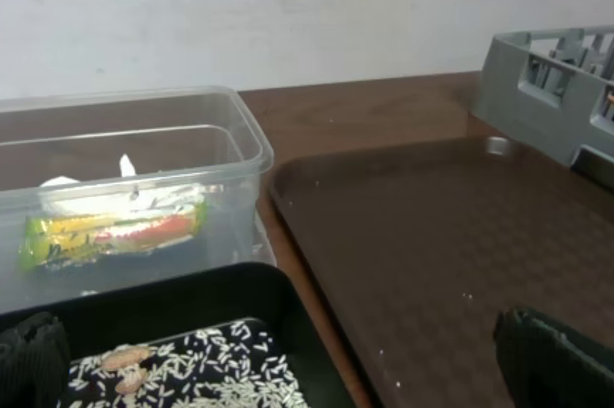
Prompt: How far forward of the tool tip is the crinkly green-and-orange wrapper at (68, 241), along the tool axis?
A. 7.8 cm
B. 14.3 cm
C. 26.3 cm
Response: B

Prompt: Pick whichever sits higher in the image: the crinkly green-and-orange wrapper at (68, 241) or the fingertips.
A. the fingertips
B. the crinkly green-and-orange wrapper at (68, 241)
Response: B

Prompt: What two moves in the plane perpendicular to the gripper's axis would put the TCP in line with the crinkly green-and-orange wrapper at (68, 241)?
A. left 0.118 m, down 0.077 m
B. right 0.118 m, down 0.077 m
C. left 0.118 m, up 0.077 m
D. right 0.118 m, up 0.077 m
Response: A

